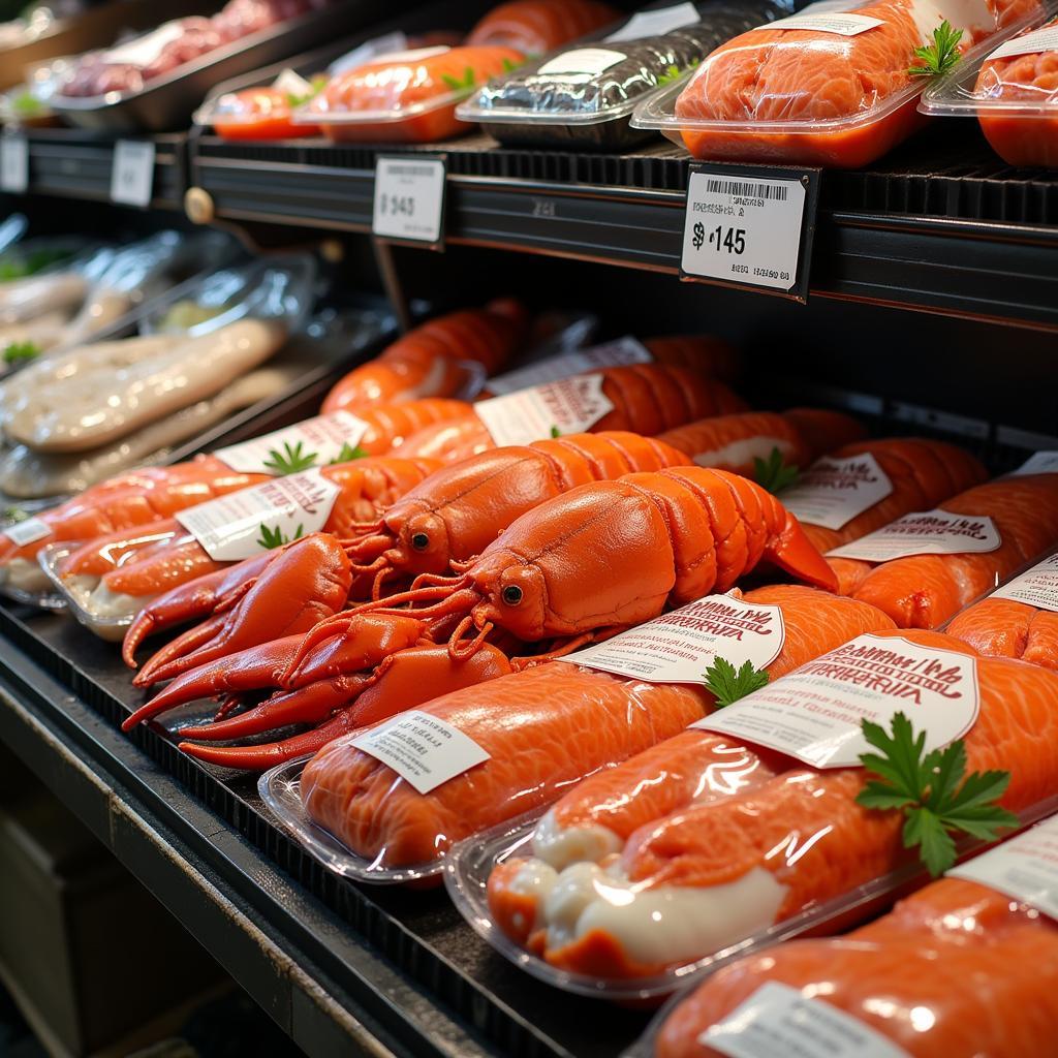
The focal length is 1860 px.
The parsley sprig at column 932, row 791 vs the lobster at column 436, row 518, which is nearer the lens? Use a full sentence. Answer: Between the lobster at column 436, row 518 and the parsley sprig at column 932, row 791, the nearer to the camera turns out to be the parsley sprig.
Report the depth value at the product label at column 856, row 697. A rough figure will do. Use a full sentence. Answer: The product label at column 856, row 697 lies at roughly 806 mm from the camera.
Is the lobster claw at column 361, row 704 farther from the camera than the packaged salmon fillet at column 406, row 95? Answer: no
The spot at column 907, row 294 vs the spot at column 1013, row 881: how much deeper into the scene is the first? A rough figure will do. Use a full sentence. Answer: The distance from the camera to the spot at column 907, row 294 exceeds that to the spot at column 1013, row 881 by 164 mm.
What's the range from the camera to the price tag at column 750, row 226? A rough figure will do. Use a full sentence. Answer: The estimated depth of the price tag at column 750, row 226 from the camera is 952 mm.
